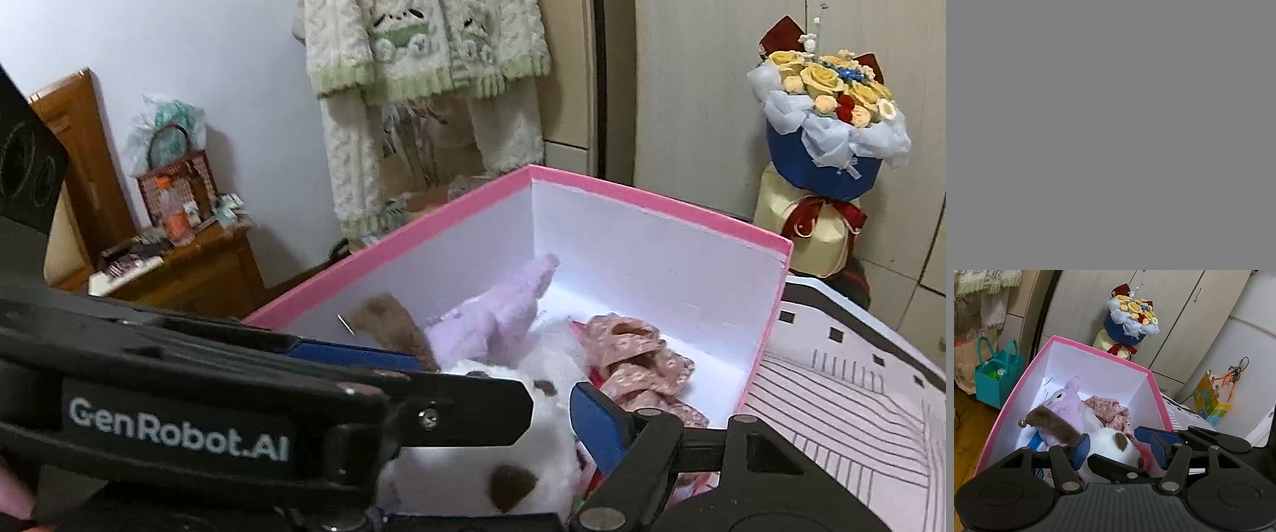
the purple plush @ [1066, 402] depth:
213 millimetres
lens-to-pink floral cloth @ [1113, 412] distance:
264 millimetres
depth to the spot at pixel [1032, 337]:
1073 millimetres
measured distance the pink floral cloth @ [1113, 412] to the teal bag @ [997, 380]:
695 millimetres
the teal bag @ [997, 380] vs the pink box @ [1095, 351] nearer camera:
The pink box
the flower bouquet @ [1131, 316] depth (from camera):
612 millimetres
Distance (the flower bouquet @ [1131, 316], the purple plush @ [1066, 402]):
537 millimetres
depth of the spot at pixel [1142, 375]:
339 millimetres
